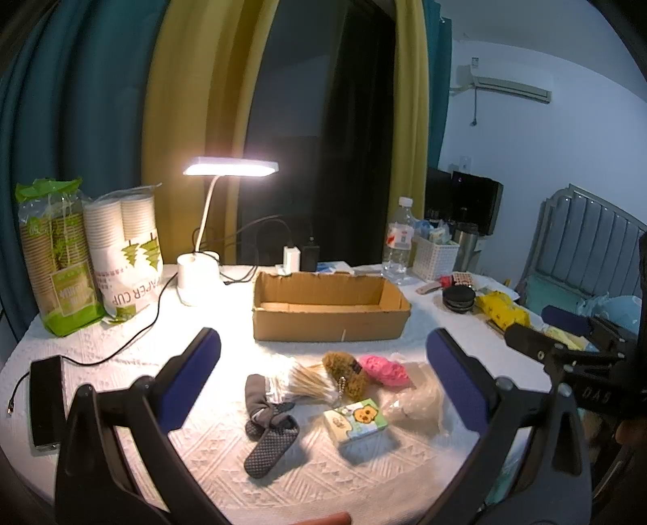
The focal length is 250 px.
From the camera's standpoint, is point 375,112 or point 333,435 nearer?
point 333,435

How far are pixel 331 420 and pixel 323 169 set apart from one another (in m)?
0.994

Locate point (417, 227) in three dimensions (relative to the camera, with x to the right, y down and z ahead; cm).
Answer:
(28.2, -9.8, 68.8)

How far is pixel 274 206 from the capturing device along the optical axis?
954mm

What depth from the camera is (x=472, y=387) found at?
0.218ft

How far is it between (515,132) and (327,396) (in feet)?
8.089

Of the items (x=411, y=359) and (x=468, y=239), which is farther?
(x=468, y=239)

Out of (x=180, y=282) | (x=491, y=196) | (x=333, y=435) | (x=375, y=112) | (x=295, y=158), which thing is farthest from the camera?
(x=491, y=196)

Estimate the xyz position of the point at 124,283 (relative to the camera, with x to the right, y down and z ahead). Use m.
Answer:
(-0.338, 0.038, 0.327)

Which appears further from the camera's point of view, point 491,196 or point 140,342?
point 491,196

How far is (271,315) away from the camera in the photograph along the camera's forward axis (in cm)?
35.3

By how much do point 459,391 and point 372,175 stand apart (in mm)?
1269

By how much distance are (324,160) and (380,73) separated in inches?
25.97

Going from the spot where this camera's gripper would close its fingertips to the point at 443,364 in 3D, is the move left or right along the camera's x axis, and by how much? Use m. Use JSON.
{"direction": "right", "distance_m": 0.052}

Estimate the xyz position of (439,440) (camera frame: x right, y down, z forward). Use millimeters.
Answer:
(147, 224, 223)

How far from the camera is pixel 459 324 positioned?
0.469 meters

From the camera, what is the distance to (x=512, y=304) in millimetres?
457

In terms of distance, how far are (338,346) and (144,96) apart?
2.385 feet

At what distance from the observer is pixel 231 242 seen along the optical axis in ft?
2.347

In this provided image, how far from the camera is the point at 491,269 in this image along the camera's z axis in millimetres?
1926

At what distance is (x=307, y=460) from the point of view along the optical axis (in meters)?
0.200

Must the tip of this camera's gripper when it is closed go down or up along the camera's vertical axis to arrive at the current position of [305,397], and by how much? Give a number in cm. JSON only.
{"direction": "down", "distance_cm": 13.2}

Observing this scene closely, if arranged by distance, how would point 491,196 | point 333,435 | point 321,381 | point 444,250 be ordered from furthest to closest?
point 491,196
point 444,250
point 321,381
point 333,435

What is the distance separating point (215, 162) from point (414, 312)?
0.478 metres

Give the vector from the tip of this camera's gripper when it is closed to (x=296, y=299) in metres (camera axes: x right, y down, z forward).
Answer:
(-0.049, 0.041, 0.357)

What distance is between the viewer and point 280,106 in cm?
81.1

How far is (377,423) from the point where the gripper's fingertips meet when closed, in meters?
0.189
